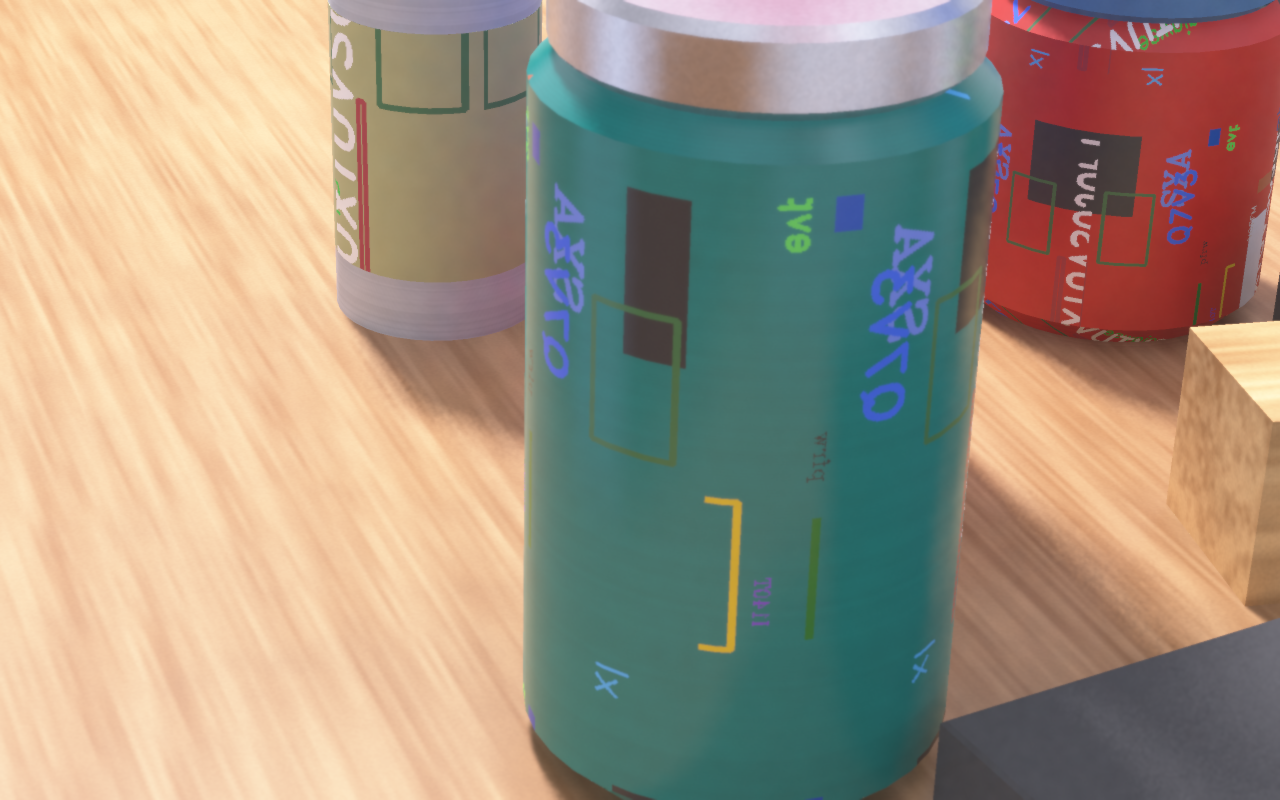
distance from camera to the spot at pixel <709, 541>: 42.7 cm
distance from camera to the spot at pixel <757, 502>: 42.3 cm
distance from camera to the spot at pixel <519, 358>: 61.6 cm
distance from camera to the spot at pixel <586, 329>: 42.2 cm
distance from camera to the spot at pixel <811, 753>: 44.8 cm
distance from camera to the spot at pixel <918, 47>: 39.9 cm
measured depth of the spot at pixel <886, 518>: 43.2 cm
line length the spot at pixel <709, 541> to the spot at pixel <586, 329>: 3.9 cm
